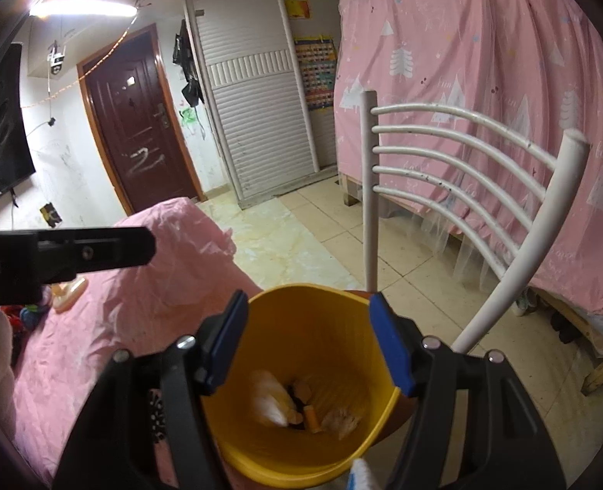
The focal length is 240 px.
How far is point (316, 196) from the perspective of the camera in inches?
73.56

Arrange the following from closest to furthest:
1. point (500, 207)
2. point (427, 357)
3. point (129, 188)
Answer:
point (427, 357), point (500, 207), point (129, 188)

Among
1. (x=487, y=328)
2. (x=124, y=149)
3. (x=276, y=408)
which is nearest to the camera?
(x=487, y=328)

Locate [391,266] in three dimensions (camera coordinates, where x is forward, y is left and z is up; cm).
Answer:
(112.8, -45.1, -10.9)

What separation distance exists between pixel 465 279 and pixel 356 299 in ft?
3.008

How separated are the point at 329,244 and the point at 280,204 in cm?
68.2

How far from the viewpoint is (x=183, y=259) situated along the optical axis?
0.927 ft

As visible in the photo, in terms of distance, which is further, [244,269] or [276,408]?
[244,269]

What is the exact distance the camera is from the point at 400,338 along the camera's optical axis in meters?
0.077

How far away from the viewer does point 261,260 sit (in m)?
1.382

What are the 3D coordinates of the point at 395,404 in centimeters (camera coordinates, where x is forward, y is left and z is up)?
(15.1, -7.5, -13.2)

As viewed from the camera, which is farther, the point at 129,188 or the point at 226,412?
the point at 129,188

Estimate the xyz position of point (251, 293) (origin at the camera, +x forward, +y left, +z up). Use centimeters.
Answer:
(39.6, 8.5, -8.2)

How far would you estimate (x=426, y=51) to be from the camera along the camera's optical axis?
0.655m

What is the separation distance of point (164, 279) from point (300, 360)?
0.854 ft

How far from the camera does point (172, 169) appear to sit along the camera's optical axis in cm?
205.0

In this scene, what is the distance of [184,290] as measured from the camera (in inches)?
10.29

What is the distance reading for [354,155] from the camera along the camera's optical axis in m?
1.306

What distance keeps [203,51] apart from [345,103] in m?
1.103

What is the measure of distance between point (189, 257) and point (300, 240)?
1175 mm

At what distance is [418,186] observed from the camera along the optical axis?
3.217ft

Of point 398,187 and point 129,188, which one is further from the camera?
point 129,188

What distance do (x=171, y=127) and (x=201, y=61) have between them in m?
0.868
